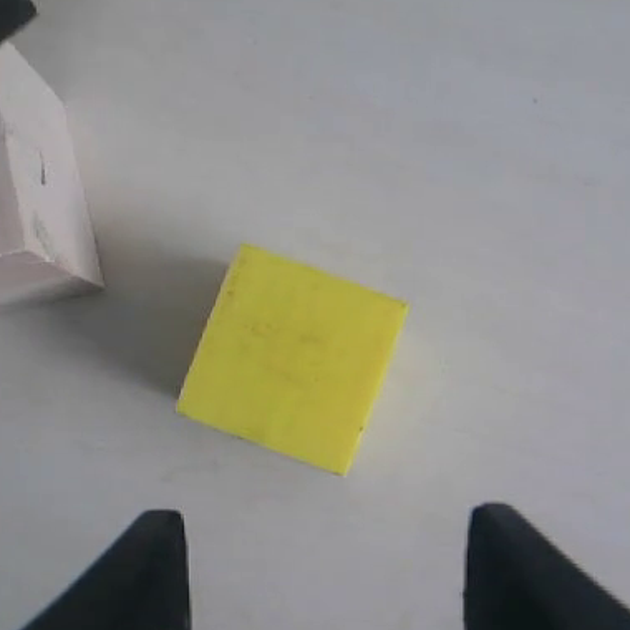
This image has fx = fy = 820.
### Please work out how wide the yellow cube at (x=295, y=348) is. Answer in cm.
5.9 centimetres.

